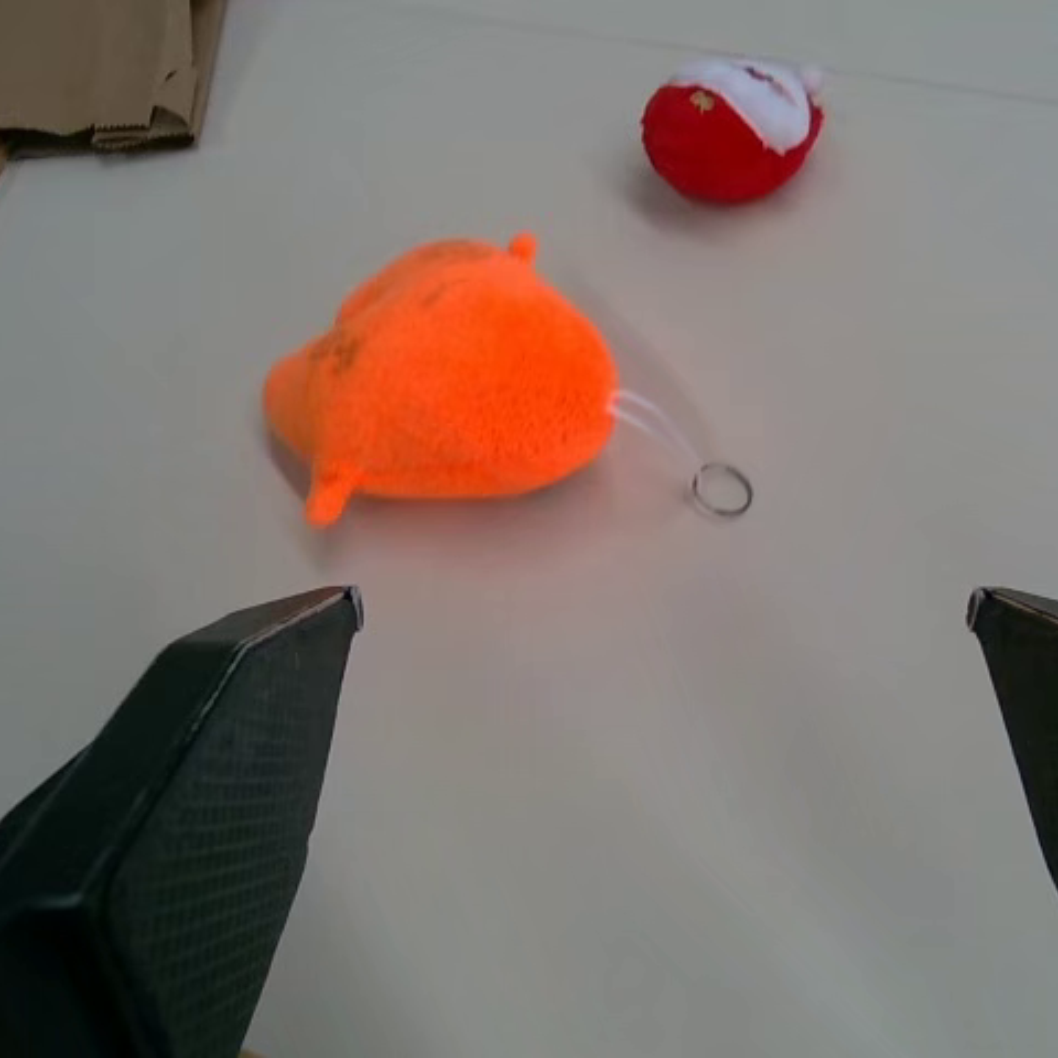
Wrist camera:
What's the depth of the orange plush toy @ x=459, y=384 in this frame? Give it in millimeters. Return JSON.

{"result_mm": 209}

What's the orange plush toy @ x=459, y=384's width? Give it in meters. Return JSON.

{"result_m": 0.087}

